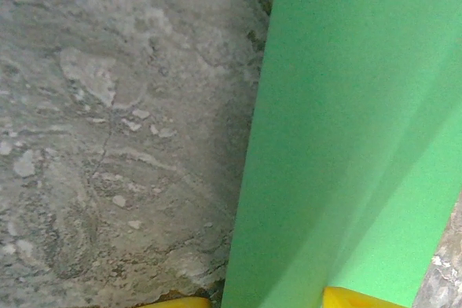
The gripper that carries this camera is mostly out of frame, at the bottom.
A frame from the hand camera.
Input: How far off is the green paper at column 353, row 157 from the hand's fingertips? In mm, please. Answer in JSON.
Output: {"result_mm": 51}
